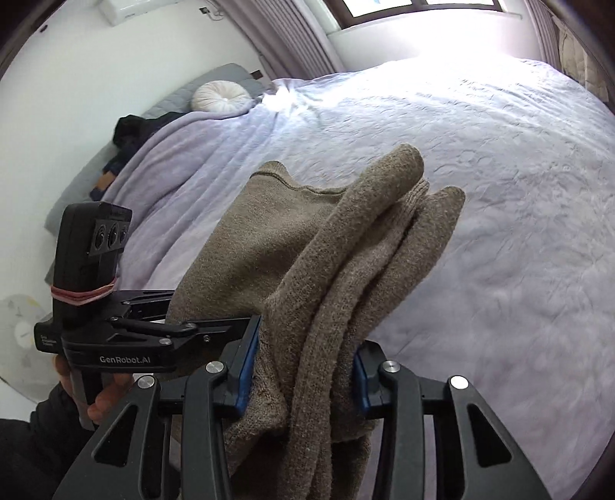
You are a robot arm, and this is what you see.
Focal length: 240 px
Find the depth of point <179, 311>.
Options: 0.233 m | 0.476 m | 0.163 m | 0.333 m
0.163 m
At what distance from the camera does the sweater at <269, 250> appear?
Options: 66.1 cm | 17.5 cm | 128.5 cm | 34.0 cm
17.5 cm
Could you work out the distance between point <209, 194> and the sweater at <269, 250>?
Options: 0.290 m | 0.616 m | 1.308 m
0.616 m
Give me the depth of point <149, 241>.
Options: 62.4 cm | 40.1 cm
62.4 cm
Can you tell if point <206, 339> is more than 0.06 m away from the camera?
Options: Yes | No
Yes
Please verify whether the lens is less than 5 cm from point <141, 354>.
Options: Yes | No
No
